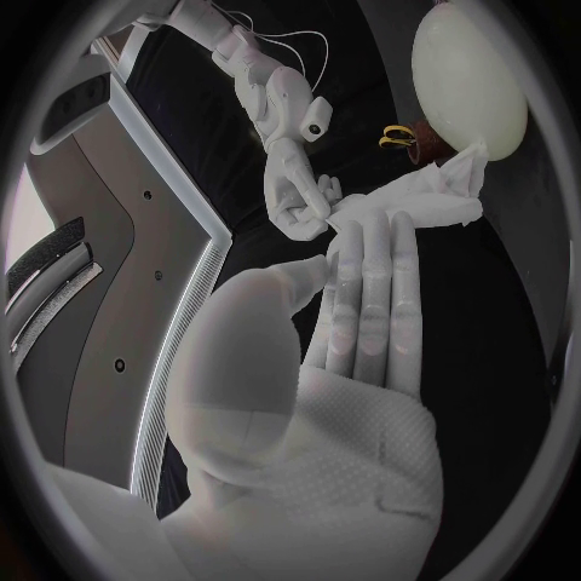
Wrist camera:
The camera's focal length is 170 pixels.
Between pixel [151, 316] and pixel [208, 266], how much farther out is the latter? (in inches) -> The gap is 16.5 inches.
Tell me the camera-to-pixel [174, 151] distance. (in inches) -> 42.7 inches or so.
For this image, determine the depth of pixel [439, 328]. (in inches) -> Maybe 15.0 inches.
